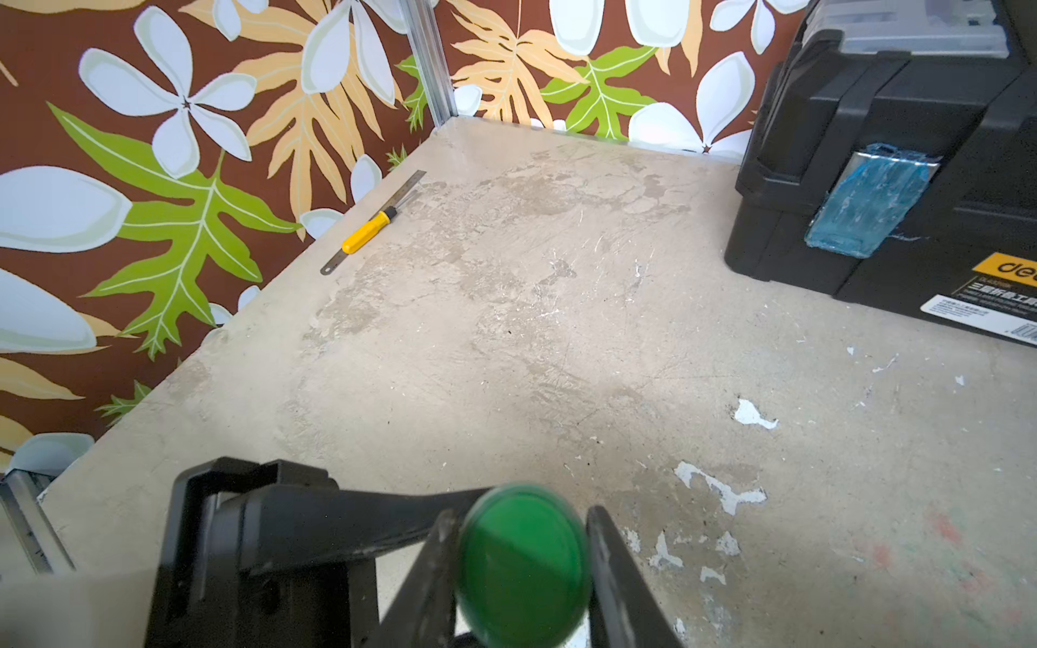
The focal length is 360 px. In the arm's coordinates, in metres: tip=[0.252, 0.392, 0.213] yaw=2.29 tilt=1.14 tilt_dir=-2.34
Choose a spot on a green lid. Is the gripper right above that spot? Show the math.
Green lid: pixel (524, 579)
Where the gripper would land: (518, 531)
Gap right in the image ≈ 0.003 m
Gap up in the image ≈ -0.010 m
Image right, in the arm's axes = (cos(yaw), sin(yaw)) = (cos(2.29), sin(2.29)) = (-0.659, 0.752)
Image up, in the arm's axes = (-sin(yaw), cos(yaw)) = (-0.752, -0.659)
Move = gap right * image right + gap up * image up = 0.003 * (-0.659, 0.752) + (-0.010) * (-0.752, -0.659) = (0.006, 0.009) m
Target = tip + move = (0.252, 0.392) + (0.006, 0.009) = (0.258, 0.401) m
Length of the move = sqrt(0.006^2 + 0.009^2) = 0.011 m
Lined up (within 0.02 m)? 0.011 < 0.02, so yes
